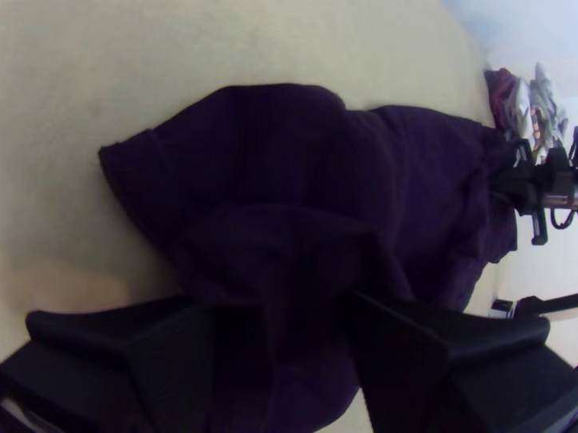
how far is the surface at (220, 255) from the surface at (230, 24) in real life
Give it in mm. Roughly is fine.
Going straight from the surface at (230, 24) to the surface at (220, 255) covers 110 mm.
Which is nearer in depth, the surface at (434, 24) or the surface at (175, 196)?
Of the surface at (434, 24) and the surface at (175, 196), the one in front from the camera's view is the surface at (175, 196).
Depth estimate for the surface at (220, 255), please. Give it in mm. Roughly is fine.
Relative to the camera, the surface at (220, 255) sits at a depth of 87 mm.
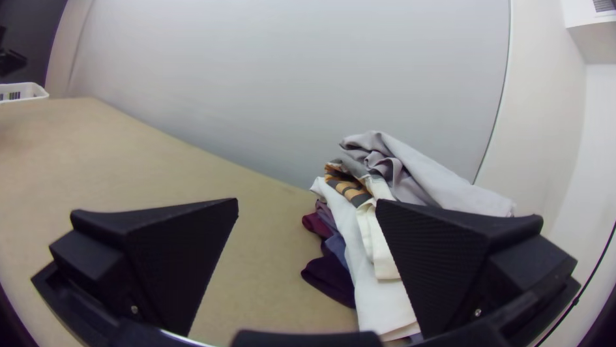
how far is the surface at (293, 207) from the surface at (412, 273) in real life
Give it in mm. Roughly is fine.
Going straight from the surface at (412, 273) to the surface at (293, 207) covers 398 mm.
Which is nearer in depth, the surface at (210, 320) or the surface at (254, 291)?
Of the surface at (210, 320) and the surface at (254, 291), the one in front from the camera's view is the surface at (210, 320).
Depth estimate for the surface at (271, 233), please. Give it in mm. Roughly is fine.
Relative to the camera, the surface at (271, 233) sits at a depth of 350 mm.
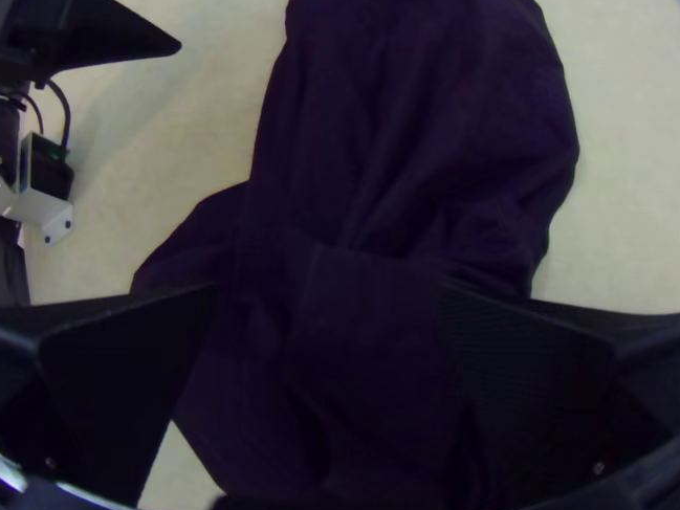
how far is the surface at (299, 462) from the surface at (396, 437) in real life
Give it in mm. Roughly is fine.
Going straight from the surface at (396, 437) to the surface at (299, 462) covers 52 mm.
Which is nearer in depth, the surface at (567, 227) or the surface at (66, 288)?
Of the surface at (567, 227) and the surface at (66, 288), the one in front from the camera's view is the surface at (567, 227).
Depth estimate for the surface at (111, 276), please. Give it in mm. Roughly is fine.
Relative to the camera, the surface at (111, 276) sits at a depth of 252 mm.
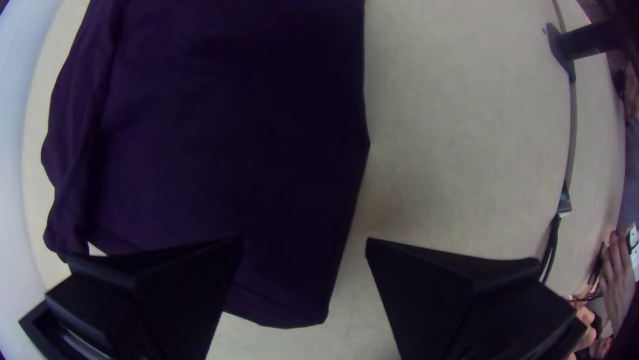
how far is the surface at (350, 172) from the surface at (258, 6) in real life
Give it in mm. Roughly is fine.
Going straight from the surface at (258, 6) to the surface at (350, 172) covers 119 mm.
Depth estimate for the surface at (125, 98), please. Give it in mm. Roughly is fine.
Relative to the camera, the surface at (125, 98) sits at a depth of 116 mm.
